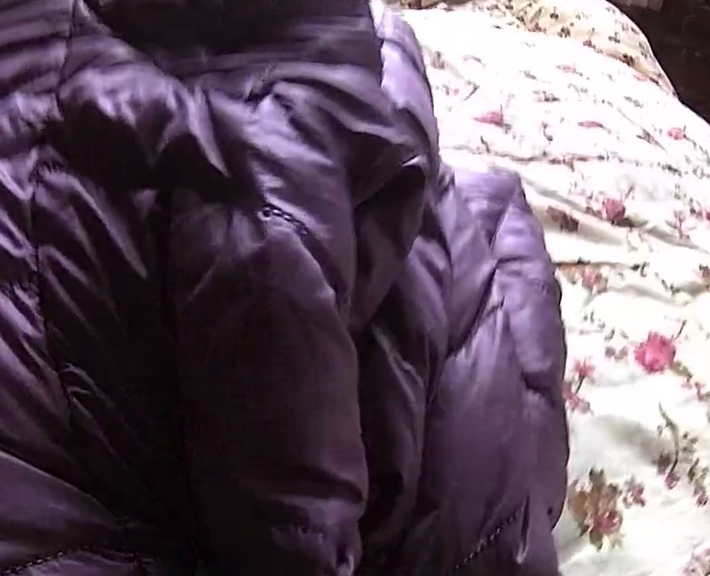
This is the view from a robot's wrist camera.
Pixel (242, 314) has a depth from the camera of 94 mm.
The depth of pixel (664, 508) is 171 mm.
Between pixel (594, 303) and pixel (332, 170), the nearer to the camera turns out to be pixel (332, 170).
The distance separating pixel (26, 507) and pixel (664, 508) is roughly 199 mm.
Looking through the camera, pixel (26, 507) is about 88 mm away.
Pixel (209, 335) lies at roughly 96 mm from the camera.
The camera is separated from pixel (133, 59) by 135 mm.
